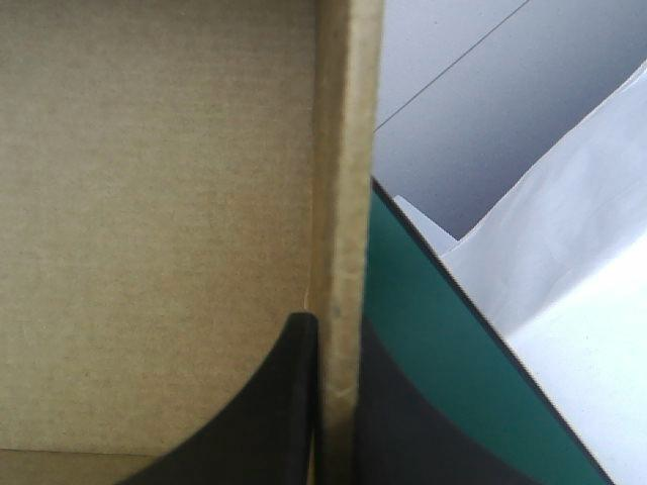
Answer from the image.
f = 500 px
Query: How much distance separates the camera from the surface at [235, 47], in m? Just the number.
Result: 0.162
Query: Say the depth of the surface at [93, 33]. I need it in m. Just the number.
Result: 0.160
Query: From where this photo was taken, how far away is the surface at [434, 114], in m? Just the number.
Result: 0.942
Query: Less than 0.1 m from the camera: is that where the surface at [135, 405] is?
Result: no
Query: How far from the camera would you say the surface at [440, 448] is, in m? Just the number.
Result: 0.068
Query: Is the camera more than 0.073 m away from the surface at [407, 256]?
Result: yes
